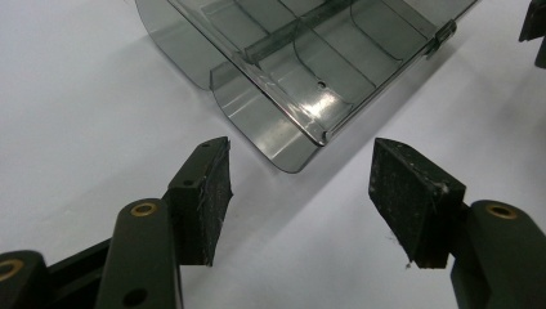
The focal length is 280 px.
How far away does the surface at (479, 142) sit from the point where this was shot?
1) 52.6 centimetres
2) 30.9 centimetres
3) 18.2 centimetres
3)
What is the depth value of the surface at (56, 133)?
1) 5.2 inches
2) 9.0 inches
1)
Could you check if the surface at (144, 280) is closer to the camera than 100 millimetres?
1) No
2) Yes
2)
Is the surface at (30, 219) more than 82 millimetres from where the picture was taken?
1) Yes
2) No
1)
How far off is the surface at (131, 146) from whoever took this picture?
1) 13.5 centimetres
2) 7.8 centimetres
1)
